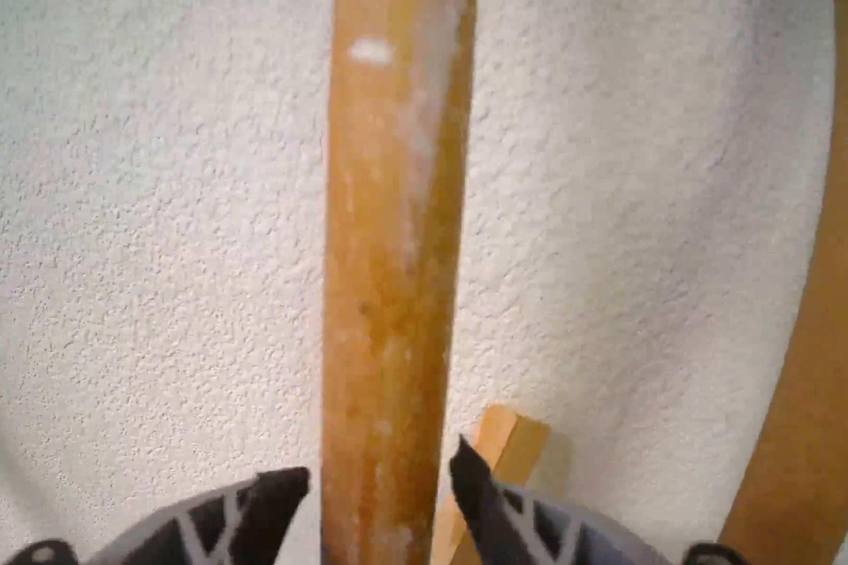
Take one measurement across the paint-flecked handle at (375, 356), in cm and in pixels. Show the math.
True span ≈ 2.4 cm
Endpoints: (322, 354), (449, 361)
Span in the image = √((449 - 322)² + (361 - 354)²) = 127 px
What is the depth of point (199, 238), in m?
0.177
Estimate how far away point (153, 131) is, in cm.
16.0
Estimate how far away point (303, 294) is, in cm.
18.2
